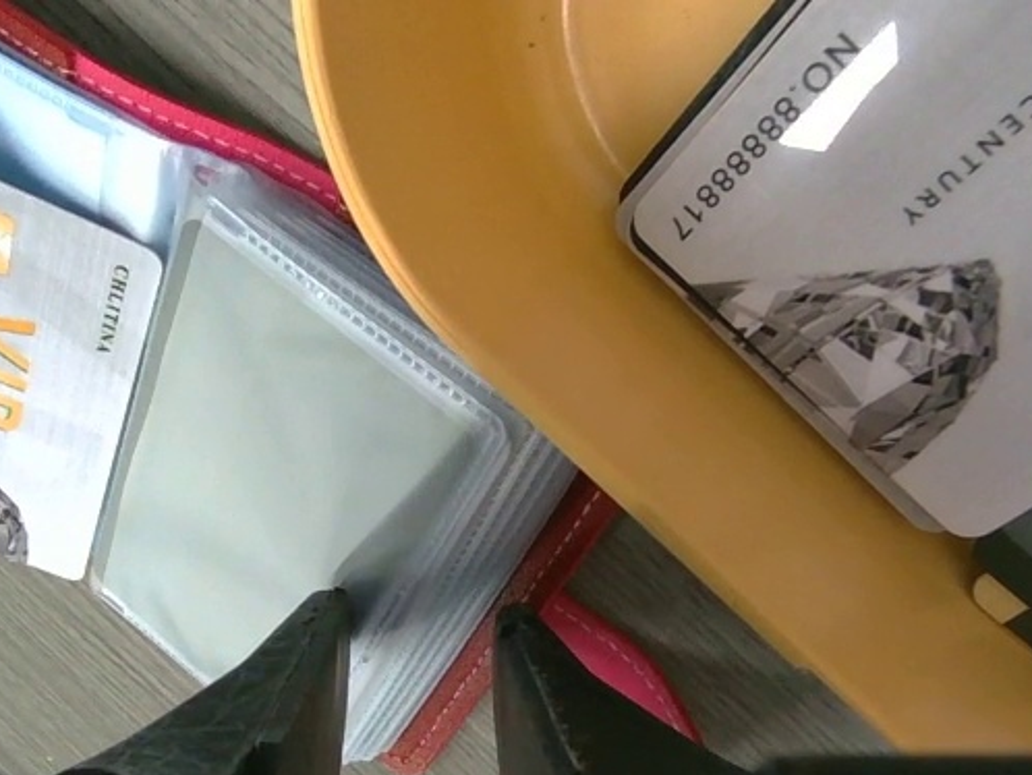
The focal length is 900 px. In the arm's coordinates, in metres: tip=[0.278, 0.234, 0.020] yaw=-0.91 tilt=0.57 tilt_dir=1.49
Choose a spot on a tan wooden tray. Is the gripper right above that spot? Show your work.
Tan wooden tray: pixel (543, 311)
Going straight down, the gripper lands at: (418, 616)
Error right in the image ≈ 0.026 m
Error up in the image ≈ 0.061 m
Image right, in the arm's axes = (cos(yaw), sin(yaw)) = (cos(-0.91), sin(-0.91)) = (0.614, -0.790)
Image up, in the arm's axes = (-sin(yaw), cos(yaw)) = (0.790, 0.614)
Move = error right × image right + error up × image up = 0.026 × (0.614, -0.790) + 0.061 × (0.790, 0.614) = (0.064, 0.017) m
Target = tip + move = (0.278, 0.234) + (0.064, 0.017) = (0.342, 0.251) m
Length of the move = √(0.064² + 0.017²) = 0.066 m
Lined up (within 0.02 m)? 0.066 ≥ 0.02, so no
